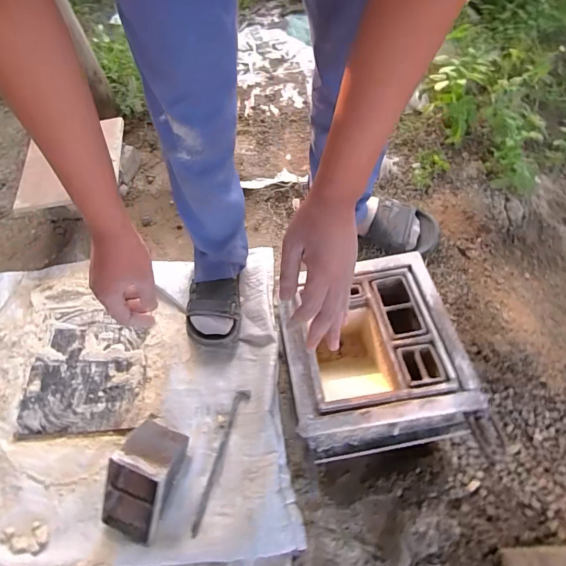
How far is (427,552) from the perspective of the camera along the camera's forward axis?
0.648 meters

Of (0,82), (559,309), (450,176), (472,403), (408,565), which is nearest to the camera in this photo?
(0,82)

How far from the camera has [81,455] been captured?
73.6cm

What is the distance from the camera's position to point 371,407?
543 millimetres

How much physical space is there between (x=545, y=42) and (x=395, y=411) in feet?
3.966

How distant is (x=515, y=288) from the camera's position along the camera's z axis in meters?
0.831

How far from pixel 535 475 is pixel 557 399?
138 millimetres

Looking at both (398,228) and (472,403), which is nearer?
(472,403)

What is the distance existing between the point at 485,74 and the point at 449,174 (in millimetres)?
234

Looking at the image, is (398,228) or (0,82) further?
(398,228)

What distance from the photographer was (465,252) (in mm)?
855

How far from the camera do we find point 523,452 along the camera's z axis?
0.713 metres

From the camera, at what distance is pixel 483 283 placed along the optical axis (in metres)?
0.824

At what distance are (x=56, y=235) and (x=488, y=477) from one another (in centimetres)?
106.1

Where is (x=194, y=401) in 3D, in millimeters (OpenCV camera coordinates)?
(-174, 221, 770)

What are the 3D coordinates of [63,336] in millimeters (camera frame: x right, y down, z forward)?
(-477, 110, 831)

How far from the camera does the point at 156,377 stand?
0.790m

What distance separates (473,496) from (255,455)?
0.345 m

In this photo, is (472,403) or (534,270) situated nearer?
(472,403)

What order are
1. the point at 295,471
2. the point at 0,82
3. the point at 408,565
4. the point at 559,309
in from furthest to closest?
the point at 559,309 > the point at 295,471 > the point at 408,565 > the point at 0,82

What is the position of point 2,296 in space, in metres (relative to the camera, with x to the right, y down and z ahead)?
(-0.678, 0.028, 0.905)

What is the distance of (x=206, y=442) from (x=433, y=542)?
38.9 centimetres

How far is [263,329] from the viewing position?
820mm
